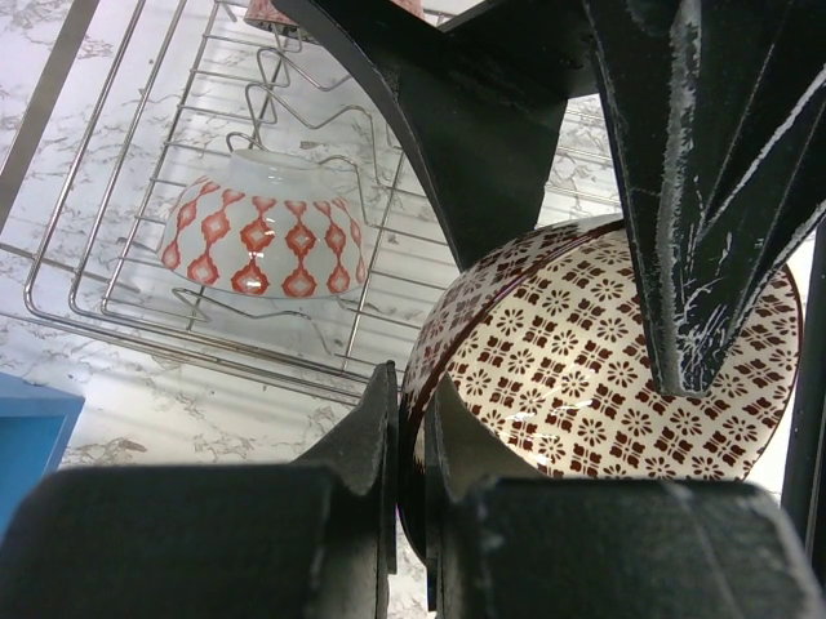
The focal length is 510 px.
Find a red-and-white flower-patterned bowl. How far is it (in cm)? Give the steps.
Pixel: (260, 228)
Edges: (172, 210), (360, 239)
Size in pixels = √((360 − 172)² + (239 − 210)²) = 190 px
Real size ≈ 9.6 cm
Distance = focal length × real size / size in pixels = 510 × 9.6 / 190 = 25.8 cm
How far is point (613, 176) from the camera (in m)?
0.379
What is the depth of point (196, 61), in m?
0.400
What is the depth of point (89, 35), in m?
0.408
